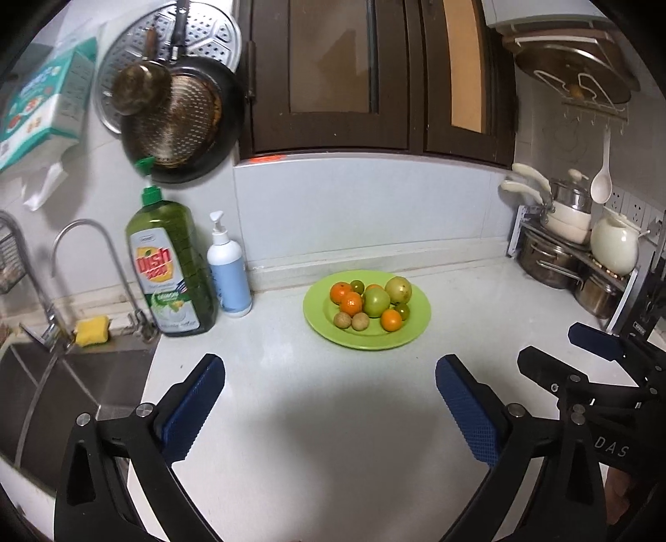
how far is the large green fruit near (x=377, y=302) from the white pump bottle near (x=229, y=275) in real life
Best guess: 241 mm.

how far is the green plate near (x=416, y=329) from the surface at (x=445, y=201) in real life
Best guess: 321 mm.

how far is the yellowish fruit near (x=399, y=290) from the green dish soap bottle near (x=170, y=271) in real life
Best guess: 367 mm.

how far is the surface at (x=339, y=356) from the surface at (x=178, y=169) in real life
Best guess: 390 mm.

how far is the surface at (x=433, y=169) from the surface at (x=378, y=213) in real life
Best guess: 159 mm.

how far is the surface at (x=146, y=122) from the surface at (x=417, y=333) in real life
Best guess: 543 mm.

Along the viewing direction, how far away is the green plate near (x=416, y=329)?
Approximately 379 mm.

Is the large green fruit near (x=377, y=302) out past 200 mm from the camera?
yes

